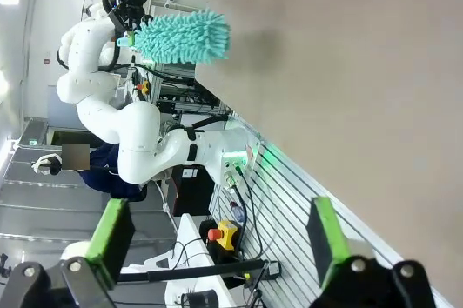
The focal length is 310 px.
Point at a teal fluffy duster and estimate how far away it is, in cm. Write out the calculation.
Location: (196, 38)
Opposite edges: (179, 16), (184, 62)
Size in pixels = √((184 - 179)² + (62 - 16)²) = 46 px
Real size ≈ 9.6 cm
Depth = focal length · real size / size in pixels = 310 · 9.6 / 46 = 64.7 cm
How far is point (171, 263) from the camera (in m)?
1.197
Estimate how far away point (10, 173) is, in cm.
328.2
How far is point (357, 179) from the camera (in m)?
0.418
